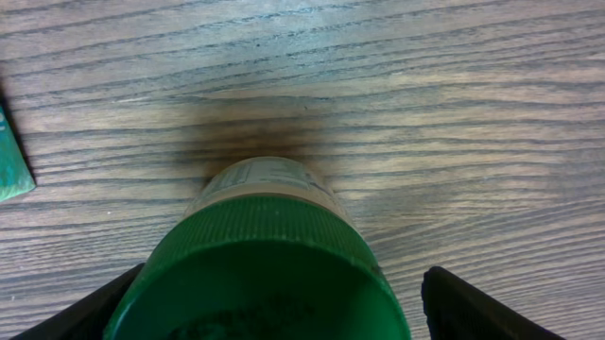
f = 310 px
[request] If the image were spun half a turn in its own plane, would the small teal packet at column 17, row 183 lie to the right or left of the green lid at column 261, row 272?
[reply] Right
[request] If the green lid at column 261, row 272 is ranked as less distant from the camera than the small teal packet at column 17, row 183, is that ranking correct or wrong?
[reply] Correct
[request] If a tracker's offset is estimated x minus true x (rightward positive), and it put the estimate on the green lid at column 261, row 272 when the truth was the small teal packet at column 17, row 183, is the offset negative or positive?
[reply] Positive
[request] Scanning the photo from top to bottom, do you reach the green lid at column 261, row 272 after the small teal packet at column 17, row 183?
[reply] Yes
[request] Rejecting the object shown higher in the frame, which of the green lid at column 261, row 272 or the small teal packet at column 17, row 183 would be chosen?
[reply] The green lid
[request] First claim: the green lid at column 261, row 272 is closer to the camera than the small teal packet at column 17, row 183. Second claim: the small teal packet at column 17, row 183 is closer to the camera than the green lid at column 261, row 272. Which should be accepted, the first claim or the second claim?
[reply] The first claim
